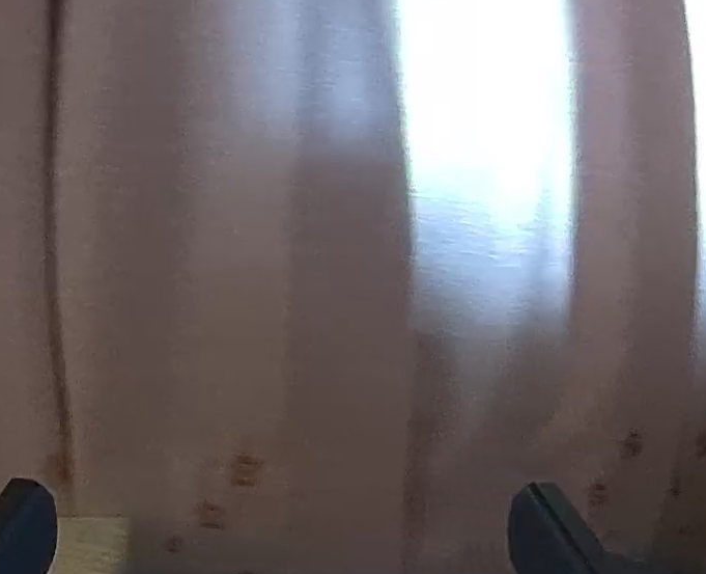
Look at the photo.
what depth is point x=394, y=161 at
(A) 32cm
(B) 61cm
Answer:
A
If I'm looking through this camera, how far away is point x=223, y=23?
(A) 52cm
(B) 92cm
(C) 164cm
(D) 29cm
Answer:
D
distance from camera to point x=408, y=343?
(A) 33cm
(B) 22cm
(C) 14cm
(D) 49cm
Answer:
A
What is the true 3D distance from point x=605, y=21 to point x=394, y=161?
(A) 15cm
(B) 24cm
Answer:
A
